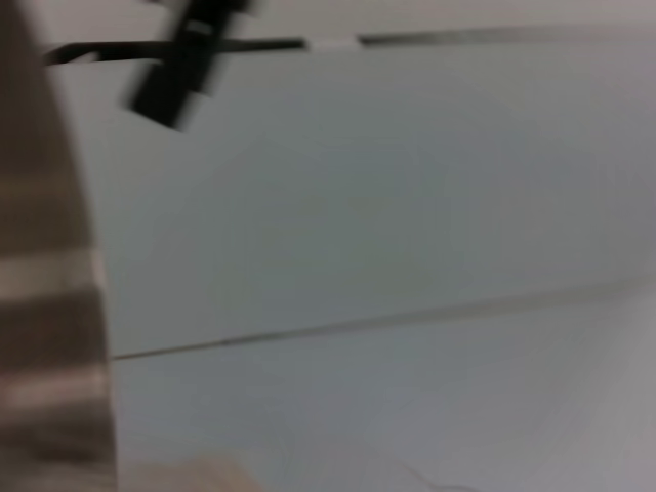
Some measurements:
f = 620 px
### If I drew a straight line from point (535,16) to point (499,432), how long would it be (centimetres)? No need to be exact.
About 55 centimetres

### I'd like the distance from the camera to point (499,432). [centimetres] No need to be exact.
About 52 centimetres

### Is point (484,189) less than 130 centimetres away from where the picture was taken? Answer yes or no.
Yes

